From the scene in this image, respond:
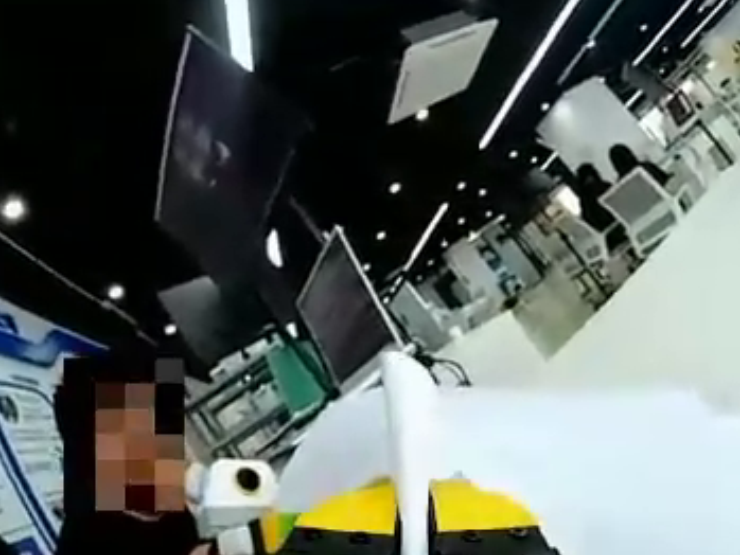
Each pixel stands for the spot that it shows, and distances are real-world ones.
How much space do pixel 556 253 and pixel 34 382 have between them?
5.077m

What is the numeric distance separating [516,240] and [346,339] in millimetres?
4648

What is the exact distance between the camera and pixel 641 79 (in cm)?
276.6

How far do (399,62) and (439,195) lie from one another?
103.37 inches

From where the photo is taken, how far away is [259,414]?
492.2 centimetres

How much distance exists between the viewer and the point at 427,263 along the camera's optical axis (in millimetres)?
5568

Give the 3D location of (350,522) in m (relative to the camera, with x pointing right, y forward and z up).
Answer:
(-0.005, 0.088, -0.054)

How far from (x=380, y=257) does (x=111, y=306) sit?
10.895ft

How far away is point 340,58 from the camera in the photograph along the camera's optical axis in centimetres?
299.3

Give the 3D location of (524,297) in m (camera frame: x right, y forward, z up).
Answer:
(1.832, 5.081, -0.240)

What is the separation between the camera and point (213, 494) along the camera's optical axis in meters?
0.317

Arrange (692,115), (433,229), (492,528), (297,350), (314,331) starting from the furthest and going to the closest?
(433,229) → (692,115) → (297,350) → (314,331) → (492,528)

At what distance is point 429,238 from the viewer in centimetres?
570.6

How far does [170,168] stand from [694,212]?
115.0 cm

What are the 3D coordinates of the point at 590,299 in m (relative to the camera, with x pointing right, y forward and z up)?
(2.427, 4.511, -0.246)

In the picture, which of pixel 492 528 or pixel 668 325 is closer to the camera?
pixel 492 528

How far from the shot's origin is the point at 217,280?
112.7 centimetres

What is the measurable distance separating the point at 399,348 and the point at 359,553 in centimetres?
64.6

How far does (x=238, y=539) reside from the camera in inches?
10.14

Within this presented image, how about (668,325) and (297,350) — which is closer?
(668,325)

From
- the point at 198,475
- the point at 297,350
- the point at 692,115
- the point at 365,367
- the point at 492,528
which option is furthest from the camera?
the point at 692,115

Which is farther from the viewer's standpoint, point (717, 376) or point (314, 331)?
point (314, 331)

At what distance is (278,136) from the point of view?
730 mm
